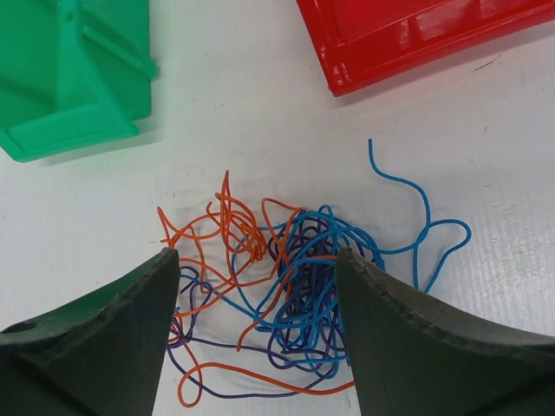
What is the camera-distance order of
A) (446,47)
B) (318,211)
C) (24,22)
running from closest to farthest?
(446,47) → (318,211) → (24,22)

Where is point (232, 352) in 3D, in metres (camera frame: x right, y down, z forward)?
(-0.029, 0.093, 0.238)

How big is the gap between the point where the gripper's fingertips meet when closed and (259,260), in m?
0.090

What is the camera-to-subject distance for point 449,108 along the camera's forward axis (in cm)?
21.1

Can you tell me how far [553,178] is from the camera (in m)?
0.191

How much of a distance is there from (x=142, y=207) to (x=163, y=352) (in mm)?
172

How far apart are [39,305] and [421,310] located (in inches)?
12.68

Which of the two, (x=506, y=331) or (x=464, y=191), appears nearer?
(x=506, y=331)

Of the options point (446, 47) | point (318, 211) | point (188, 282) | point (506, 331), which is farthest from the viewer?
point (188, 282)

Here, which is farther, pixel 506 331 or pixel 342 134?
pixel 342 134

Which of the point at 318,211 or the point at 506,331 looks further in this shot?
the point at 318,211

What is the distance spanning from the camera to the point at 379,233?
216mm

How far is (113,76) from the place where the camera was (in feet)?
0.776

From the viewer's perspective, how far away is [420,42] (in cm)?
18.5

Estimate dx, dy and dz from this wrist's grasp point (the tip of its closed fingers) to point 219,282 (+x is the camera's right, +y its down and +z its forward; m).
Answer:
(-0.030, 0.030, 0.098)

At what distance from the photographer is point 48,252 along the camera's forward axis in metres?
0.304

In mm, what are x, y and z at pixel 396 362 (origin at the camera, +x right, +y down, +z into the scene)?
(27, 35, 85)

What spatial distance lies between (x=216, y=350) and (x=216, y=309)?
0.026 m

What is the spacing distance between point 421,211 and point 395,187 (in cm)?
1.9

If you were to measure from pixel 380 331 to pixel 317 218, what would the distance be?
0.439 feet

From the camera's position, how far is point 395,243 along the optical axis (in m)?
0.212

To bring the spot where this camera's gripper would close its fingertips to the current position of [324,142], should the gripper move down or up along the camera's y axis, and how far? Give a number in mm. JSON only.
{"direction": "up", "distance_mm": 60}

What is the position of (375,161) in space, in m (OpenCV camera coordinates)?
(0.057, -0.027, 0.221)

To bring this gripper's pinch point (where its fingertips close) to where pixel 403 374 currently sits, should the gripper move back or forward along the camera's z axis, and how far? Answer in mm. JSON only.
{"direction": "back", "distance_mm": 68}

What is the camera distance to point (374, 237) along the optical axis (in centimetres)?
21.7

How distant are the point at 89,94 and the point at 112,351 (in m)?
0.284

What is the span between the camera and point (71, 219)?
299 millimetres
